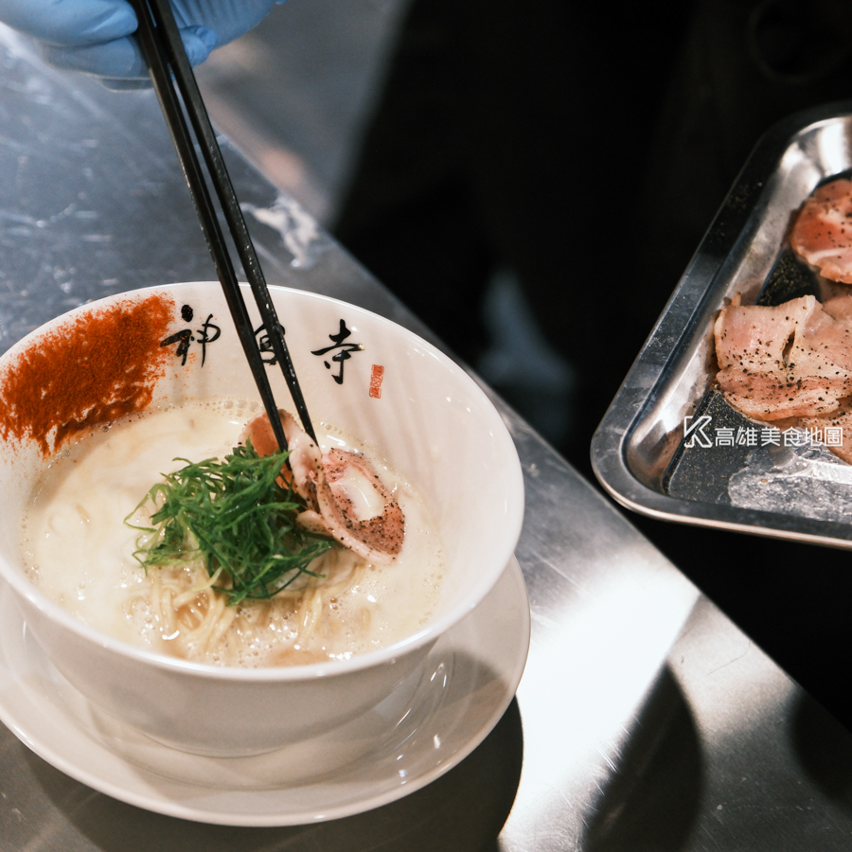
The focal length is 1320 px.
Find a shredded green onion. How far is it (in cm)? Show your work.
Pixel: (231, 525)
Opposite edges: (140, 503), (329, 548)
Apparent size = √((329 − 140)² + (548 − 503)²) = 194 px
True size ≈ 7.3 cm
Depth = focal length × true size / apparent size = 1320 × 7.3 / 194 = 49.7 cm
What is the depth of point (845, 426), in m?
0.63
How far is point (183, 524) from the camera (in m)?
0.50
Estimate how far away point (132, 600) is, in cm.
49.5
